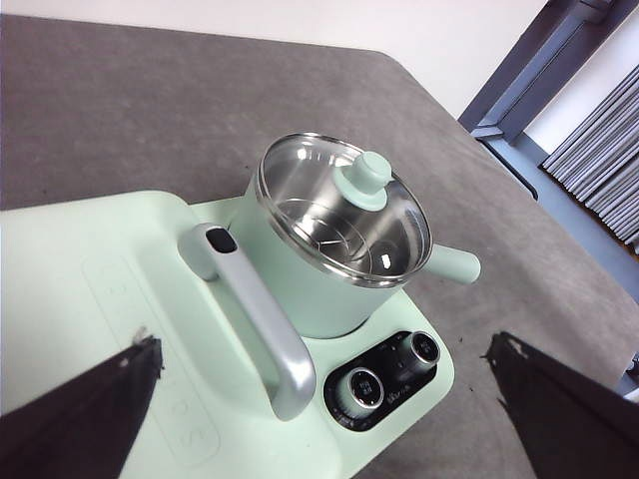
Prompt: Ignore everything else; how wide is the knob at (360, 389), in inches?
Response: approximately 1.4 inches

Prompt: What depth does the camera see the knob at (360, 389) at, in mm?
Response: approximately 340 millimetres

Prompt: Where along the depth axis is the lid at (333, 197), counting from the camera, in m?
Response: approximately 0.366 metres

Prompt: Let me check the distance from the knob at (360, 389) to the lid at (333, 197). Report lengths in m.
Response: approximately 0.151 metres

